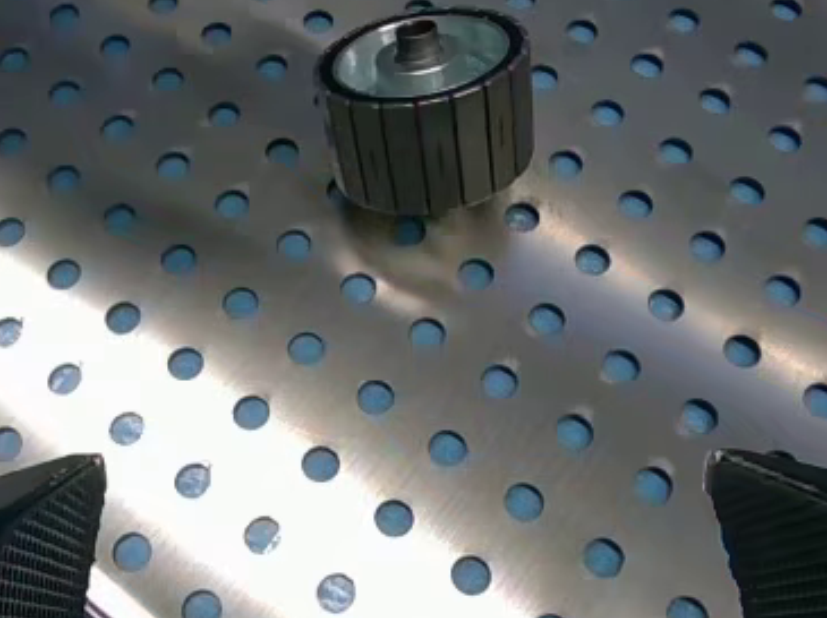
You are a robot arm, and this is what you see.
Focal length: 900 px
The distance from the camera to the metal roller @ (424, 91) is 17.2 cm.
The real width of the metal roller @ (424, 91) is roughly 4.0 cm.
